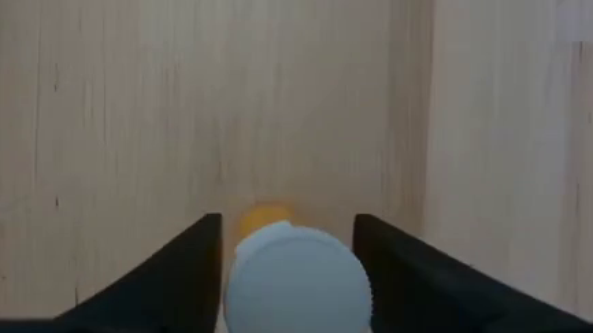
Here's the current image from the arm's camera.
what is the distance from camera to the spot at pixel 99,203 minus the distance to the spot at pixel 300,276
(in centimeters) 4.9
The spot at pixel 300,276 and the spot at pixel 221,97: distance in centimeters? 7.3
Tell me how far into the scene the spot at pixel 128,114 sits, measured from the camera. (in centimeters) 13.6
